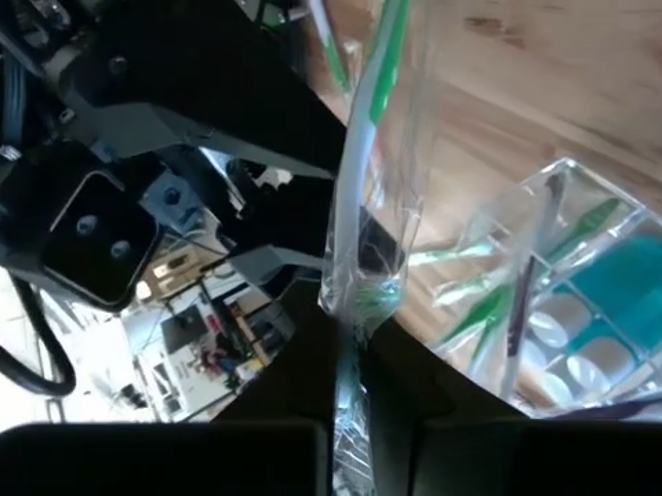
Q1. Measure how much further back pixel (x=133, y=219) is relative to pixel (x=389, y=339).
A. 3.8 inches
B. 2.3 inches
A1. A

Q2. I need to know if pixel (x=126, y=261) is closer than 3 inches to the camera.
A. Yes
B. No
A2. B

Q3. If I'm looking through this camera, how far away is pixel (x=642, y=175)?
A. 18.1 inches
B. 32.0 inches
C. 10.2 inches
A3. C

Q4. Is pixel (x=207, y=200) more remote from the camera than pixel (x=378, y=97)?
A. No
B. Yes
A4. B

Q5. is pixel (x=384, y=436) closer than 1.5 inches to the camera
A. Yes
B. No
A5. B

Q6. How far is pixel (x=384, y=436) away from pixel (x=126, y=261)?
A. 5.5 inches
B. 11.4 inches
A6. A

